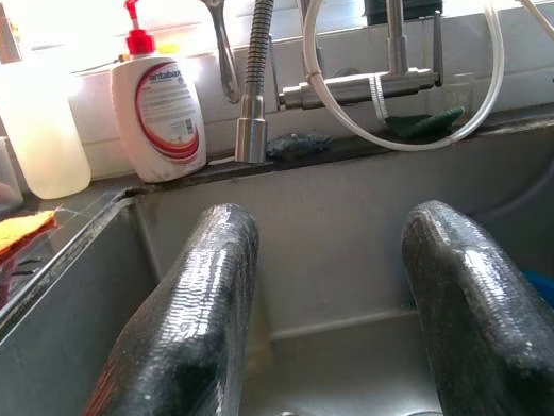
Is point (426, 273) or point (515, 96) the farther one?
point (515, 96)

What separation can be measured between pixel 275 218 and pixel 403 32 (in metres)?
0.252

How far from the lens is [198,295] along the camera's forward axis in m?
0.064

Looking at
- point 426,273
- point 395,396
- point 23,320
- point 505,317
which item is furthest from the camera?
point 395,396

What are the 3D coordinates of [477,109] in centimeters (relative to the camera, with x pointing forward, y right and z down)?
(49.2, 24.4, -12.0)

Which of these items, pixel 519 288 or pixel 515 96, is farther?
pixel 515 96

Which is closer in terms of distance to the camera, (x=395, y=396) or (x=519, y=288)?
(x=519, y=288)

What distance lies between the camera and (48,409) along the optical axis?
27.5cm

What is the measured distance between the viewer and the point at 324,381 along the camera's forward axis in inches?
18.35

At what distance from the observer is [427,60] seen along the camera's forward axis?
475 millimetres

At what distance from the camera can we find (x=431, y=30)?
47.2cm

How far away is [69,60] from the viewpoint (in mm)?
568

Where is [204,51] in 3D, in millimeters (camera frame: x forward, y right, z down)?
(506, -86, -187)

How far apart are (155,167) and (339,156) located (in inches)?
8.07

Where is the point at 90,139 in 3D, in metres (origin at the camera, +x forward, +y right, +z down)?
(0.526, -0.227, -0.083)

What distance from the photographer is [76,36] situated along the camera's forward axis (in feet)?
1.847

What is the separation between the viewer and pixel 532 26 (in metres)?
0.487

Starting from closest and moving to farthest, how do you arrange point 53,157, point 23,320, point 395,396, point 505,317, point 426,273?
point 505,317, point 426,273, point 23,320, point 395,396, point 53,157

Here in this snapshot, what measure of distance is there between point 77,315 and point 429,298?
310 mm

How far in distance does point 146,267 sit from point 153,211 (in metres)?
0.063

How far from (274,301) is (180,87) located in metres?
0.277

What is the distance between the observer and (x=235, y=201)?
486mm

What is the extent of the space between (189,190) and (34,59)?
215mm
